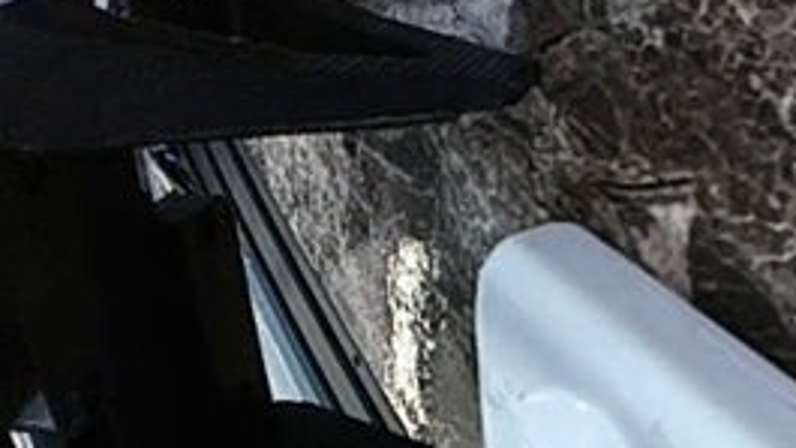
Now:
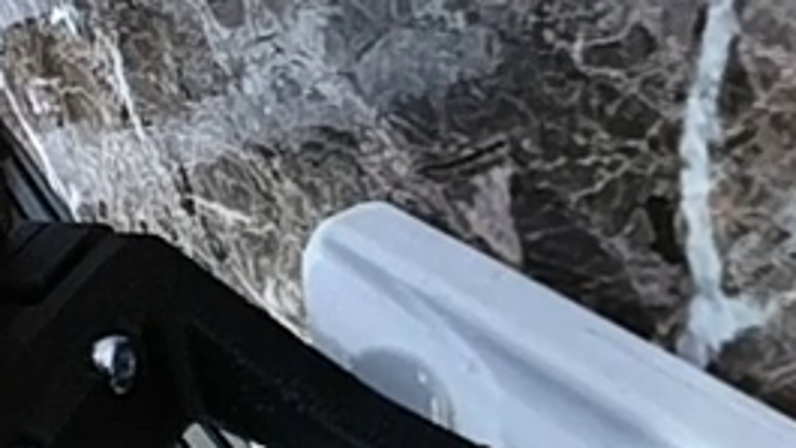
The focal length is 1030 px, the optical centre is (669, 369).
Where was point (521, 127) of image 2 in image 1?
[710, 170]
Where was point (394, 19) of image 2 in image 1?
[587, 18]
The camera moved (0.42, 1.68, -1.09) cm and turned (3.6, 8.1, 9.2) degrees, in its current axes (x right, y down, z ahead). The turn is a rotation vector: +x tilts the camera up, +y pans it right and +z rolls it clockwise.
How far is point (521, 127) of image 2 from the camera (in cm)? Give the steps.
In image 1: (710, 170)
Lens distortion: small
Corrected for the turn = (710, 170) rotated by (-3.6, -8.1, -9.2) degrees = (538, 243)
Parallax in y = 243 − 127 = 116 px
Pixels from centre = 243 − 369 = -126 px
Depth = (focal length × move down − pixels from centre × move ahead) / parallax = (1030 × 1.68 − (-126) × (-1.09)) / 116 = (1730.4 − 137.34) / 116 = 1593.06 / 116 = 13.7 cm
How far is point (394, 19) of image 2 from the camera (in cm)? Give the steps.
In image 1: (587, 18)
Lens distortion: too large to triangulate
Depth by eye ≈ 14.3 cm
